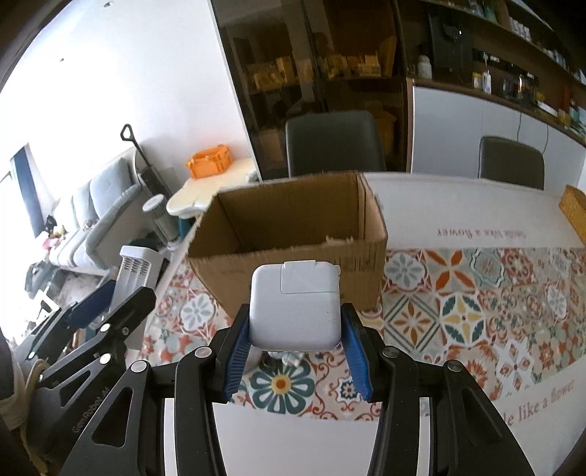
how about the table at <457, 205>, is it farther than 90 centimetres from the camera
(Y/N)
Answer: N
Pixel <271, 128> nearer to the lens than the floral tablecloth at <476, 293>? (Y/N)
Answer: N
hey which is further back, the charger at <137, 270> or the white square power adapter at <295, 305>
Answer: The charger
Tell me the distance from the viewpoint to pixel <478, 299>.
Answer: 28.2 centimetres
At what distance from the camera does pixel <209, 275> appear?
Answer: 26.3 centimetres
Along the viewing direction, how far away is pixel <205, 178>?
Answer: 144.9 centimetres
